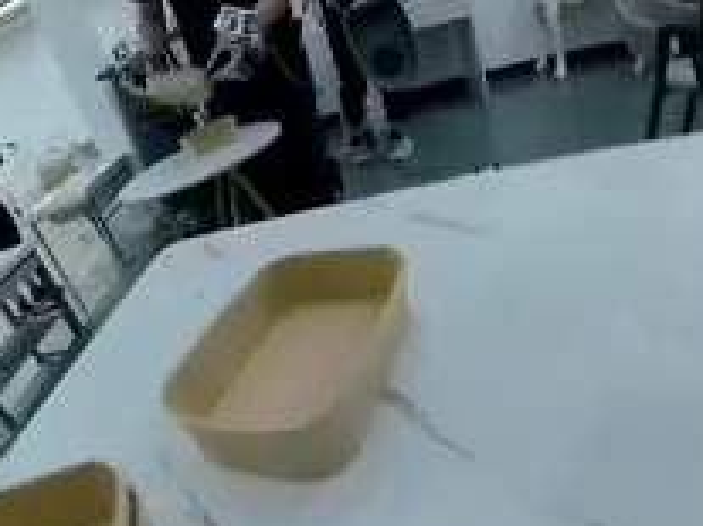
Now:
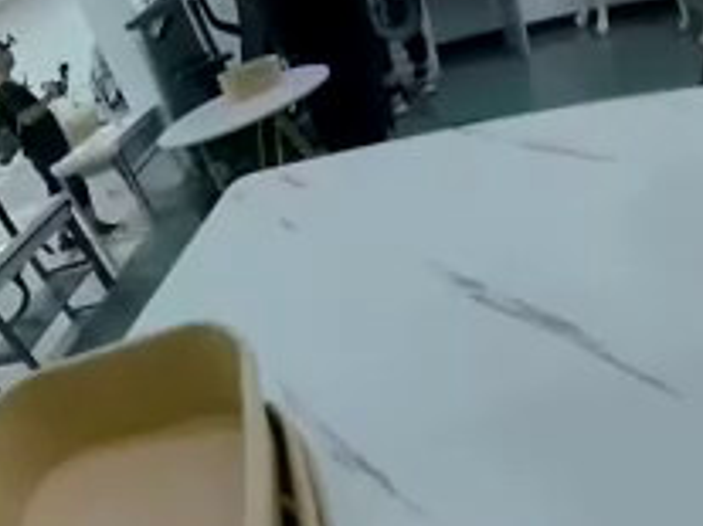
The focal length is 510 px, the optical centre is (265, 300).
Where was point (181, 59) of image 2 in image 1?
[150, 110]
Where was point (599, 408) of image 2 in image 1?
[417, 477]
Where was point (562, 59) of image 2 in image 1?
[522, 104]
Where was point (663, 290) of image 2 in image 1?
[503, 364]
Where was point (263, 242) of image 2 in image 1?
[181, 313]
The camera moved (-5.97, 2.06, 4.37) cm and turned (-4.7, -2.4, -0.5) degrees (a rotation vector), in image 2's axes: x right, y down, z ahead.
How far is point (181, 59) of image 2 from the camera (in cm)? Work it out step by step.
Match in image 1: (150, 110)
Lens distortion: too large to triangulate
Depth by eye ~ 246.6 cm
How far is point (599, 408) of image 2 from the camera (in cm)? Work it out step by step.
Match in image 1: (417, 477)
Lens distortion: too large to triangulate
Depth by eye ~ 19.3 cm
